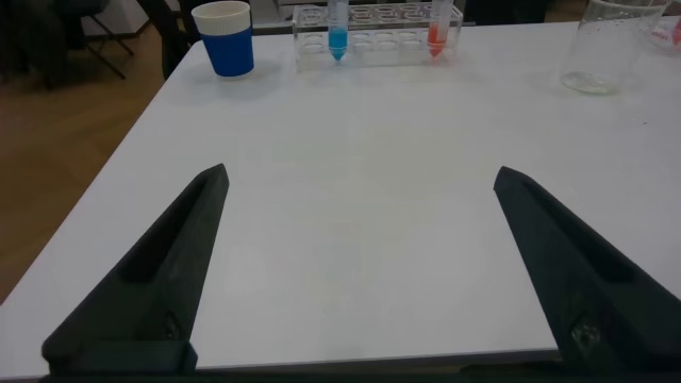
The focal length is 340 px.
Point column 516, row 32 vs point column 82, row 172: is the first one farther from the camera? Answer: no
For point column 423, row 362 and point column 595, row 69, whose distance to the camera is larger? Answer: The farther one is point column 595, row 69.
Check whether the distance from the camera to point column 319, row 161 exceeds 0.6 meters. Answer: no
Next: depth of point column 52, row 94 minus depth of point column 469, row 284. Answer: Close to 1.834 meters.
